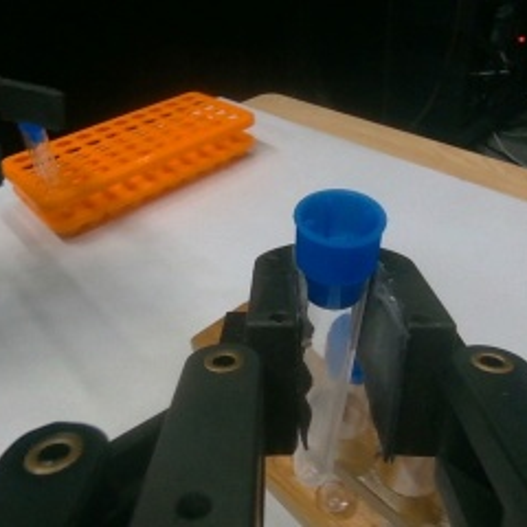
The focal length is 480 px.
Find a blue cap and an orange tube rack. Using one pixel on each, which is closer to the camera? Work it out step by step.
Blue cap: pixel (339, 218), depth ≈ 8.3 cm
Orange tube rack: pixel (148, 150), depth ≈ 47.0 cm
Depths: 8.3 < 47.0
Answer: blue cap
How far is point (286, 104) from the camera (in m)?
0.72
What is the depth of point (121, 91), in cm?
120.8
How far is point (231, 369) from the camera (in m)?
0.07
